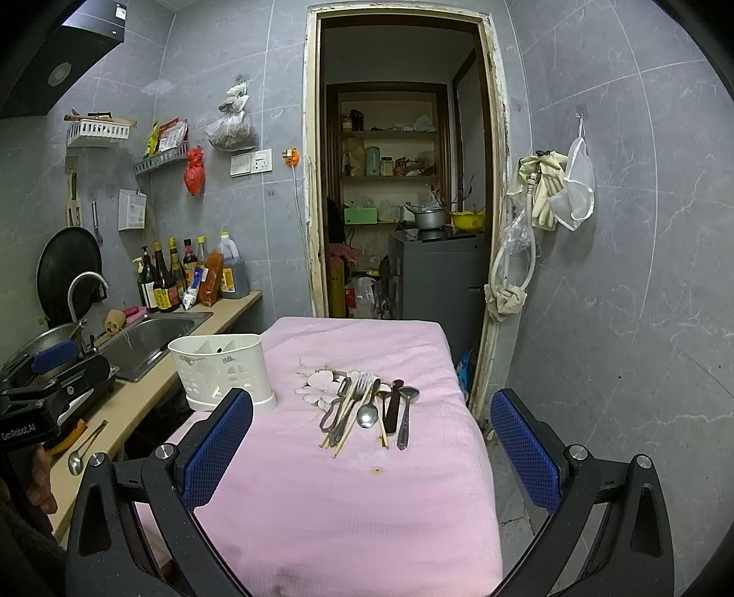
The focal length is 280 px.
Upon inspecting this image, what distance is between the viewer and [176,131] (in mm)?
745

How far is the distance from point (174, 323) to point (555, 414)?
135.4 centimetres

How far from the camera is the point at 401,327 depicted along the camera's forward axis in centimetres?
74.8

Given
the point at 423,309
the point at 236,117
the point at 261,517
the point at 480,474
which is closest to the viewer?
the point at 261,517

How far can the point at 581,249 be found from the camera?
0.63m

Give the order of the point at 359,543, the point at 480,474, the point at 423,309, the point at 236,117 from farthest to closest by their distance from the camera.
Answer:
the point at 423,309
the point at 236,117
the point at 480,474
the point at 359,543

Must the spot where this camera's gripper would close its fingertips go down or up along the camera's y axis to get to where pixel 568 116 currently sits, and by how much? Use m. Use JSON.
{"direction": "up", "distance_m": 0.622}

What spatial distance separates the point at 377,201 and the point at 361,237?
0.33 metres

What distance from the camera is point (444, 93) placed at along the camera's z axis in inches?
66.58

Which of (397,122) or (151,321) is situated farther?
(397,122)

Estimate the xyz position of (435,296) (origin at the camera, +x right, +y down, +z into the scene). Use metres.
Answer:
(0.344, -0.069, 1.442)

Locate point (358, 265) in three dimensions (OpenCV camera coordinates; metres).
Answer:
(-0.082, -0.351, 2.210)

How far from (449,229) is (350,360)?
1214 mm

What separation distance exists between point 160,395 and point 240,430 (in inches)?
21.87

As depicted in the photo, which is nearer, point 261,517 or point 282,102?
point 261,517

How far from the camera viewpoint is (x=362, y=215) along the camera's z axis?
204.9cm

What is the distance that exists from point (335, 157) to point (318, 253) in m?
1.36

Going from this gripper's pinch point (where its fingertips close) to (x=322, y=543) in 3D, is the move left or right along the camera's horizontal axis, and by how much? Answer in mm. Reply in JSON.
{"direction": "left", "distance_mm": 52}

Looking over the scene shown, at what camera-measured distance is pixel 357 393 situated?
0.49 metres

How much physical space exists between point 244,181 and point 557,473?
1124 mm

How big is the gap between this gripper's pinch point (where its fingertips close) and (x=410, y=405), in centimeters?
36.1

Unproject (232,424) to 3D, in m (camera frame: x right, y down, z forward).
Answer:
(-0.050, 0.042, 0.088)

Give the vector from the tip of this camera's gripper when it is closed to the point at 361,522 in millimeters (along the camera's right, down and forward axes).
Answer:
(-9, 209, 128)

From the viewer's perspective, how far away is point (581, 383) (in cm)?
63.1

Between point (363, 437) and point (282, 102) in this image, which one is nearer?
point (363, 437)

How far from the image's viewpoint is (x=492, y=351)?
1.13 metres

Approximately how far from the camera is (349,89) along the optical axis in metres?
1.73
